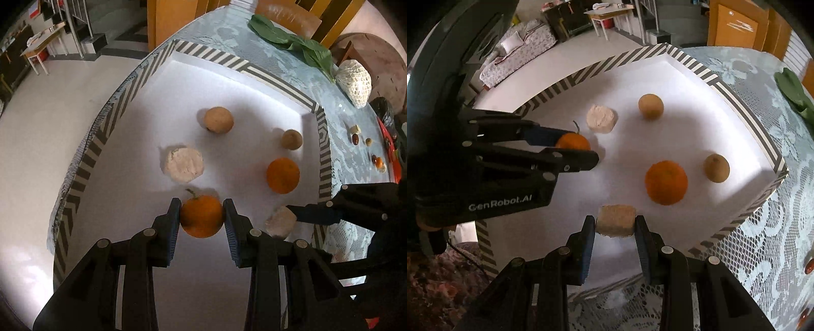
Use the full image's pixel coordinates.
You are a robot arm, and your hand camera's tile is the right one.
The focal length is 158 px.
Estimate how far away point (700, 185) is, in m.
0.127
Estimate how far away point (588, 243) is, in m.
0.088
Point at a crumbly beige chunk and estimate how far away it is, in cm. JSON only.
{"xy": [616, 220], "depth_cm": 11.4}
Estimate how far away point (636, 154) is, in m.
0.149
